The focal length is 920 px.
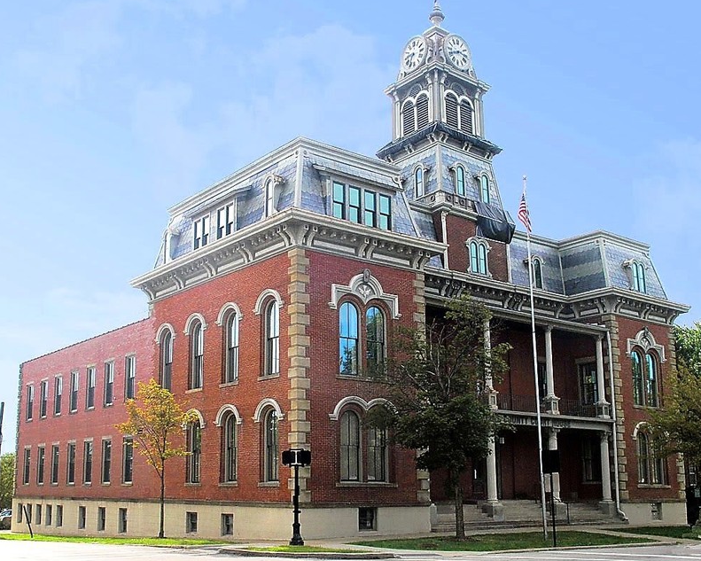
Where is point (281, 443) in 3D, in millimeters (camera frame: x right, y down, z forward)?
(-2425, 5721, 32309)

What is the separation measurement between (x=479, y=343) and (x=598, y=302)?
16475 mm

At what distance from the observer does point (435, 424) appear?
2950cm

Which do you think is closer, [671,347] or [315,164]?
[315,164]

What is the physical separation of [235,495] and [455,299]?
1108 centimetres

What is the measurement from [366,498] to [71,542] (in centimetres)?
1210

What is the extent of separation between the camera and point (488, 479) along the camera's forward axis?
38.4 m

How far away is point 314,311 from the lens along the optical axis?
33.1m

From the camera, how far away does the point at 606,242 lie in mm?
48632

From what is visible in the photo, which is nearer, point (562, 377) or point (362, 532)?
point (362, 532)

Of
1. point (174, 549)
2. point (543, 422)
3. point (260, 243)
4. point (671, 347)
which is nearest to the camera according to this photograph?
point (174, 549)

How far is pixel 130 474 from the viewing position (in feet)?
145

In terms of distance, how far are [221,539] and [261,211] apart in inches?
488

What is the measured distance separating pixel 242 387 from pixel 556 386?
18539 millimetres

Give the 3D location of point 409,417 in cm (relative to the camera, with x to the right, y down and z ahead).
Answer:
(194, 450, 3016)

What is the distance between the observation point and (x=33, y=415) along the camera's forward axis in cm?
5627

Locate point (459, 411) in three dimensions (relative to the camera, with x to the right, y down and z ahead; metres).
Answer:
(3.53, 4.25, 29.86)

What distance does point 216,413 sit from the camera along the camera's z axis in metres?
36.6

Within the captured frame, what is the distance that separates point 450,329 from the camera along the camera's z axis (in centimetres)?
4041

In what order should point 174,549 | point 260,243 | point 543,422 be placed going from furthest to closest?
point 543,422, point 260,243, point 174,549

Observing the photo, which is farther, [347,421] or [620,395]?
[620,395]

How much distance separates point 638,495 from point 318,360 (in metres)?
20.8

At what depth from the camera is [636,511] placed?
4447 centimetres
